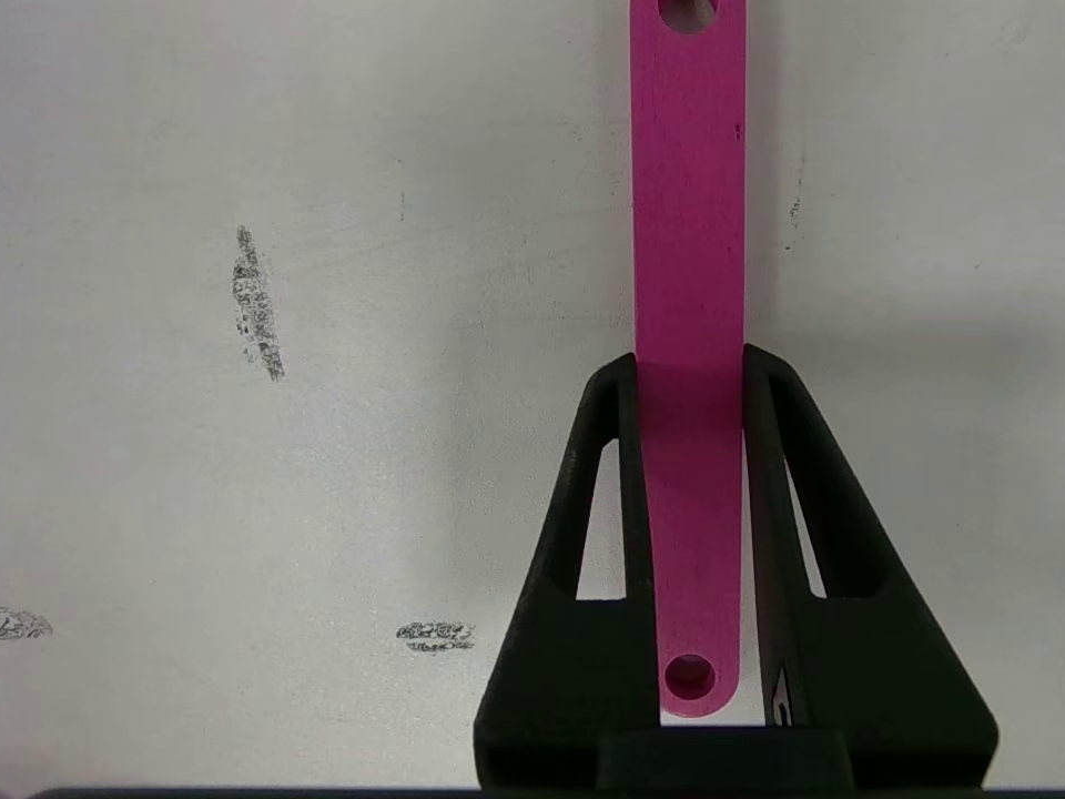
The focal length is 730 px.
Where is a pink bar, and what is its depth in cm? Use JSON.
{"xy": [688, 68], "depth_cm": 13.7}
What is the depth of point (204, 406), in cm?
12.9
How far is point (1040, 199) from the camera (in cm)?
12.1
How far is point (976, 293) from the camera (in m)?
0.124
